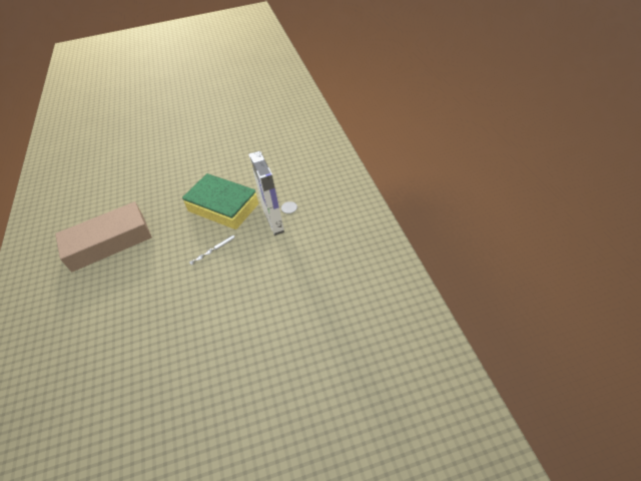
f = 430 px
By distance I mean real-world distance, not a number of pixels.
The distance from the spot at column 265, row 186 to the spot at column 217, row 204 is 4.3 inches.
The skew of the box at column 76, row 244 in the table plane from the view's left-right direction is 30°.
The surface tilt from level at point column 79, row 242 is 0°.
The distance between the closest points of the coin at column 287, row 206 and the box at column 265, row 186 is 0.4 inches.
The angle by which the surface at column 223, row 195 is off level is 0°.
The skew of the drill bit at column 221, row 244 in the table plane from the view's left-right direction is 40°.
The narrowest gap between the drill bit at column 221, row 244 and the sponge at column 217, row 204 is 0.5 inches.
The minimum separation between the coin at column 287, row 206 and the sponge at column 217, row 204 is 1.4 inches.
